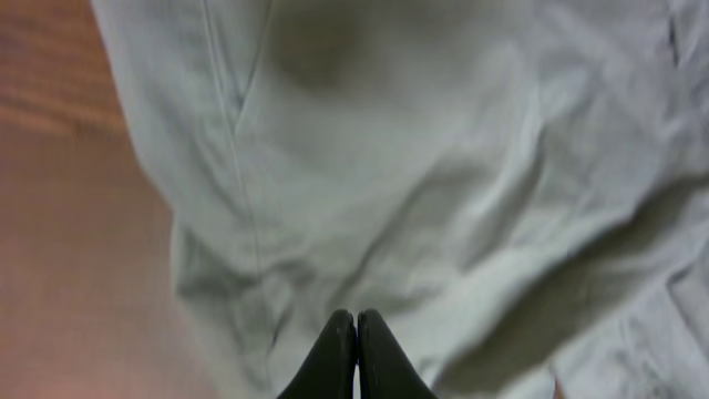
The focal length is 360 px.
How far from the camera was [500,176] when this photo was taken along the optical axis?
0.779 ft

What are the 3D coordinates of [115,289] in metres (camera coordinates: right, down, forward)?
(-0.152, 0.056, 0.224)

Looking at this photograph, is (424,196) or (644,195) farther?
(644,195)

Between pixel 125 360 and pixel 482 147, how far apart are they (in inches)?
10.71

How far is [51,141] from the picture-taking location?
20.2 centimetres

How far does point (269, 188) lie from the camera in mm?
222

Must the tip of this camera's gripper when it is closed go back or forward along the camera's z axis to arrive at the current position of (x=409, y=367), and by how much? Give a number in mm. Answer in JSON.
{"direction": "back", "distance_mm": 33}

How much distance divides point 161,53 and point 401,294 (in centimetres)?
20.8

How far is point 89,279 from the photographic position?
221 mm

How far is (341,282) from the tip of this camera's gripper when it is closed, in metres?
0.146

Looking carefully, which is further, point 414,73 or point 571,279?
point 571,279

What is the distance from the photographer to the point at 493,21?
21.5 centimetres

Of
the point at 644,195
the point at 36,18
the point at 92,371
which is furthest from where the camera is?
the point at 644,195

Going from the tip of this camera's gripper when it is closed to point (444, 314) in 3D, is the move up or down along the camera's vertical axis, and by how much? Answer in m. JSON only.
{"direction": "down", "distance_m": 0.047}

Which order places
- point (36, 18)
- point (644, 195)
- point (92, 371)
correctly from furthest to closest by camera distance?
point (644, 195), point (92, 371), point (36, 18)

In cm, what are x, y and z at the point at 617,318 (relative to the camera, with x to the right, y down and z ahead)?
(19.9, 9.1, 27.3)

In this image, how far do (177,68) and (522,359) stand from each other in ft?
1.003

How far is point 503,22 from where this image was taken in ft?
0.707

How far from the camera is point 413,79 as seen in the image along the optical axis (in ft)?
0.710

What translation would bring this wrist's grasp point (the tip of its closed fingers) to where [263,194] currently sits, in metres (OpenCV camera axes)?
(-0.058, -0.037, 0.127)

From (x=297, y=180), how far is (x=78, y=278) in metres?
0.148

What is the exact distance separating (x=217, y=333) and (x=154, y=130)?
0.134 meters

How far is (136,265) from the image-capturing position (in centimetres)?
22.3

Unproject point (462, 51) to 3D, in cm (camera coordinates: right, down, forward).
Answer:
(6.3, -8.9, 21.6)

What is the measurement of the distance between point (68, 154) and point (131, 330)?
0.116 m

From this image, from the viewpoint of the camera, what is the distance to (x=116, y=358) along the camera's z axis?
0.234 meters
